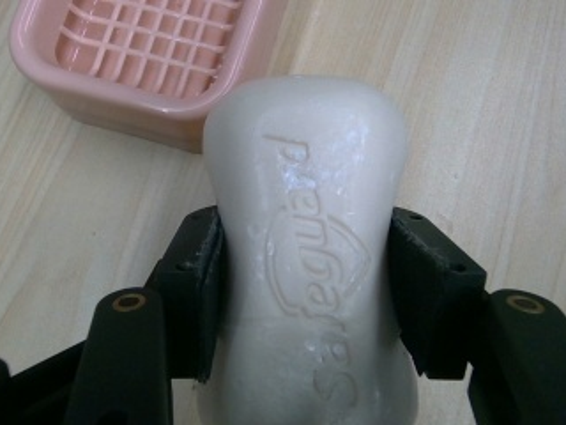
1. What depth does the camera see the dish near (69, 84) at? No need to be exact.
Approx. 0.13 m
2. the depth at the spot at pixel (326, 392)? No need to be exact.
Approx. 0.07 m
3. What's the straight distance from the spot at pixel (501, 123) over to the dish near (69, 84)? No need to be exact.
Approx. 0.17 m
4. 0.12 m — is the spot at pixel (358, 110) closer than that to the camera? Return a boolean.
True
